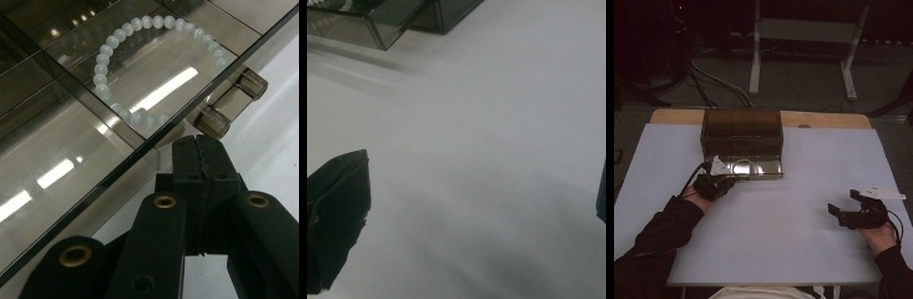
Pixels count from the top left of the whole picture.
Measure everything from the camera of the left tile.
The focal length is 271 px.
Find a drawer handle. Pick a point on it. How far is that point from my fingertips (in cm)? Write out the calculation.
Where the fingertips would meet: at (192, 167), depth ≈ 11.4 cm
Drawer handle: at (229, 104), depth ≈ 9.5 cm
Ahead = object depth − fingertip depth = 9.5 − 11.4 = -1.9 cm
Right of the fingertips ≈ 1.2 cm
Down from the fingertips ≈ -2.4 cm
Distance = √(ahead² + right² + down²) = √((-1.9)² + 1.2² + (-2.4)²) = 3.3 cm
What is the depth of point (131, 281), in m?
0.048
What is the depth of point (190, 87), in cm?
16.4
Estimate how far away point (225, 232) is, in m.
0.077
